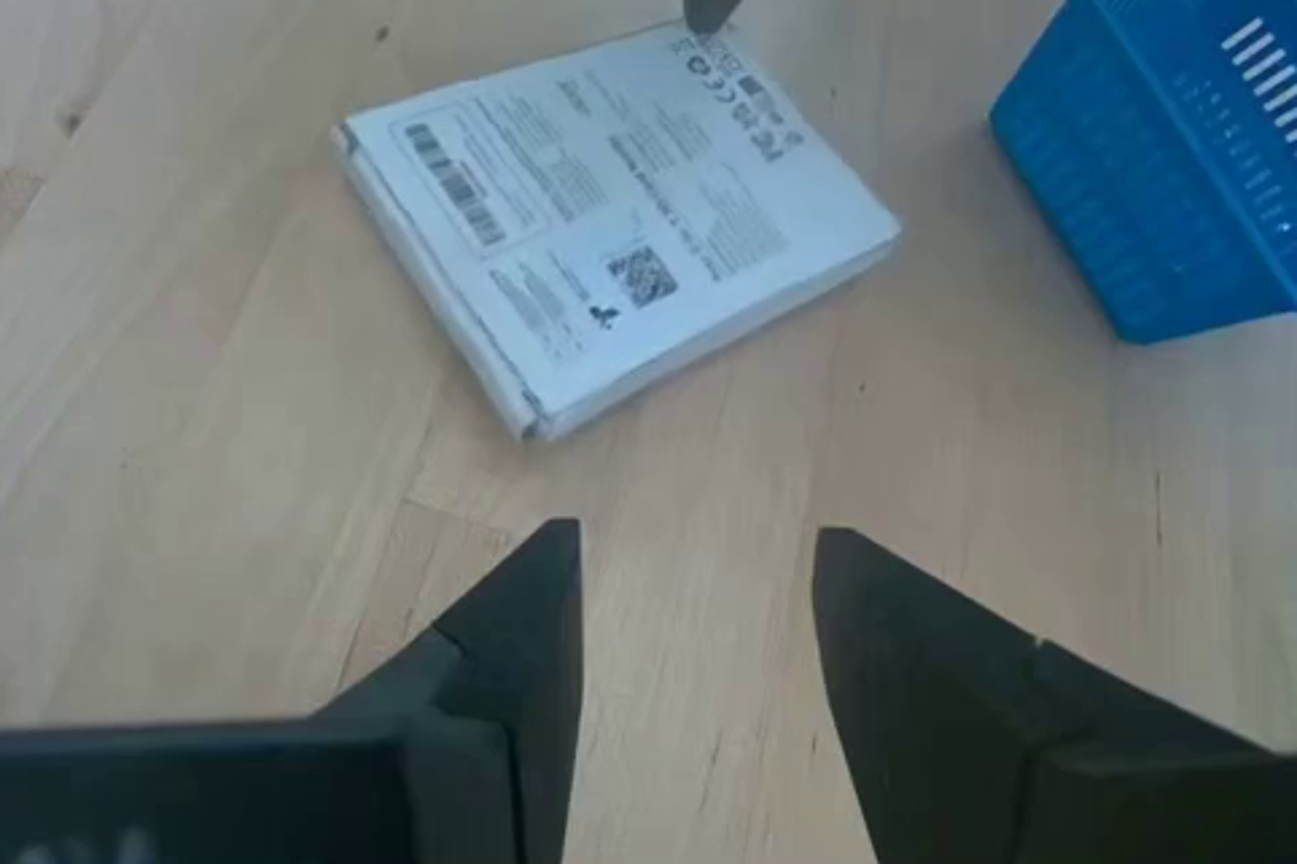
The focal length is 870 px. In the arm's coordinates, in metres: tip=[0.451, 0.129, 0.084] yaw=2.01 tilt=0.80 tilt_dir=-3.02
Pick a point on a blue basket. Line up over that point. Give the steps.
Blue basket: pixel (1241, 117)
Going straight down, the gripper lands at: (549, 667)
Offset right in the picture ≈ 0.249 m
Offset up in the picture ≈ 0.207 m
Picture right, in the arm's axes = (cos(yaw), sin(yaw)) = (cos(2.01), sin(2.01)) = (-0.425, 0.905)
Picture up, in the arm's axes = (-sin(yaw), cos(yaw)) = (-0.905, -0.425)
Move = offset right * picture right + offset up * picture up = 0.249 * (-0.425, 0.905) + 0.207 * (-0.905, -0.425) = (-0.293, 0.137) m
Goal = tip + move = (0.451, 0.129) + (-0.293, 0.137) = (0.158, 0.266) m
Length of the move = sqrt((-0.293)^2 + 0.137^2) = 0.323 m
Lined up before moving (within 0.02 m)? 0.323 >= 0.02, so no
